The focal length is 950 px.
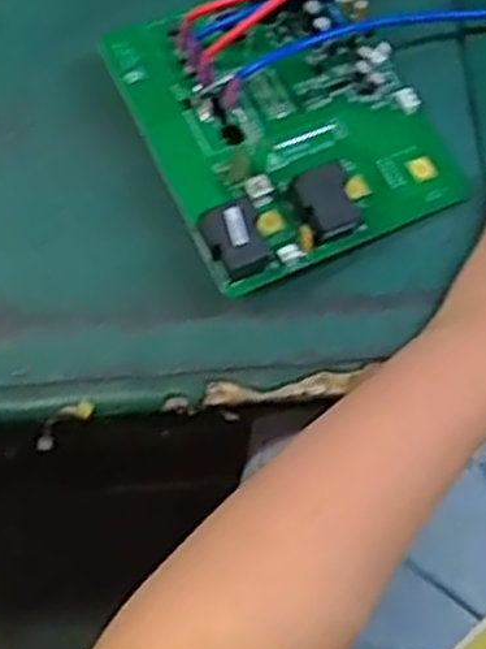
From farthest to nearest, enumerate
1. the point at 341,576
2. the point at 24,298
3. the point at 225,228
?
the point at 24,298, the point at 225,228, the point at 341,576

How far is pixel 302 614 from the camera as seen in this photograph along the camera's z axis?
0.37m

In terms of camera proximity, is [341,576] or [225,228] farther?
[225,228]

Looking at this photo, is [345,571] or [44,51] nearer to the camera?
[345,571]

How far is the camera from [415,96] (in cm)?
48.7

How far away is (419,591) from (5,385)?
236 millimetres

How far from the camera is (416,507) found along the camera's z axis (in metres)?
0.41

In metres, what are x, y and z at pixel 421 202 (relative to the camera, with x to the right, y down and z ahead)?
(0.091, -0.062, 0.474)

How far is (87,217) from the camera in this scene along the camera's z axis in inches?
18.78

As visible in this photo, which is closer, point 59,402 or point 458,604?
point 59,402

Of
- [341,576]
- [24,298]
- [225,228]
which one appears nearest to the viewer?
[341,576]

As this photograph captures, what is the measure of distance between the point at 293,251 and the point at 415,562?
0.591 ft

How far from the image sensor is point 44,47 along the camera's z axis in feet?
1.66

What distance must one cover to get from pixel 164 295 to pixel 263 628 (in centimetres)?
16.8

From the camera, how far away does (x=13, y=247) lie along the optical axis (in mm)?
483

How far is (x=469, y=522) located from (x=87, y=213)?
0.858 feet

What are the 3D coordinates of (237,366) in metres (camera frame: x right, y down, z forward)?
(-0.003, 0.019, 0.462)

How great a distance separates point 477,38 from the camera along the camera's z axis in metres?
0.50

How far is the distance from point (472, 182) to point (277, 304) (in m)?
0.12

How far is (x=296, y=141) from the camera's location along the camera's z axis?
478mm

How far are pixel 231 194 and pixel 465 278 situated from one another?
120 mm

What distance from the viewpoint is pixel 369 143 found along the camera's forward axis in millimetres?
482

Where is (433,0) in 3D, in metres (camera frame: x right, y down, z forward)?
(0.105, -0.178, 0.505)
